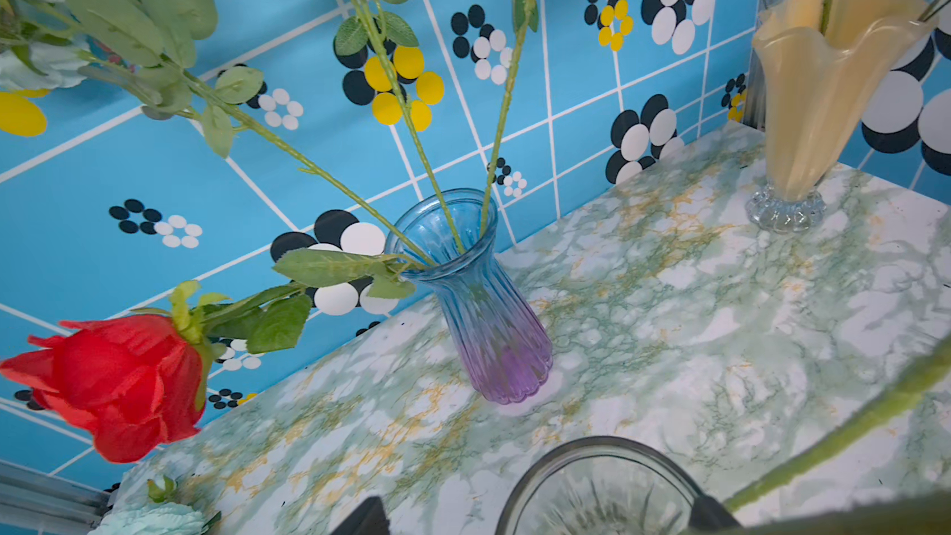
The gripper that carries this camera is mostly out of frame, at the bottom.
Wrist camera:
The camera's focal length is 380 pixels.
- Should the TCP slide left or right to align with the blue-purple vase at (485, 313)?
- Left.
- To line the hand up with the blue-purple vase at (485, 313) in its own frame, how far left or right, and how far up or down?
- Left 4.2 cm and down 8.1 cm.
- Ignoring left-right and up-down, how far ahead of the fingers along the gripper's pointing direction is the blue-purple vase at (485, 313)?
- About 25.2 cm.
